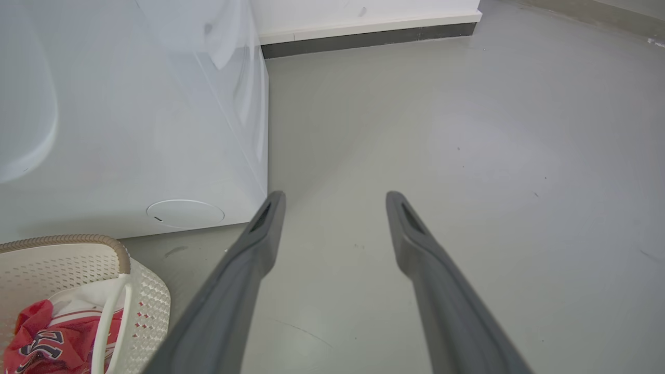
Taking the point at column 372, row 284 as the reference, the white wall seen at column 363, row 13 is farther away by thirty-two centimetres.
Judging by eye, the dark skirting strip seen at column 363, row 38 is eighty-one centimetres from the camera.
The distance from the dark skirting strip seen at column 363, row 38 to the point at column 548, row 228 is seventy-two centimetres.
Seen from the camera, the point at column 548, row 228 lies at a depth of forty-seven centimetres.
The point at column 221, row 318 lies at roughly six centimetres from the camera.
The point at column 256, row 340 appears at a camera distance of forty centimetres.
Of the point at column 569, row 217 and the point at column 431, row 44, nearest the camera position is the point at column 569, row 217.
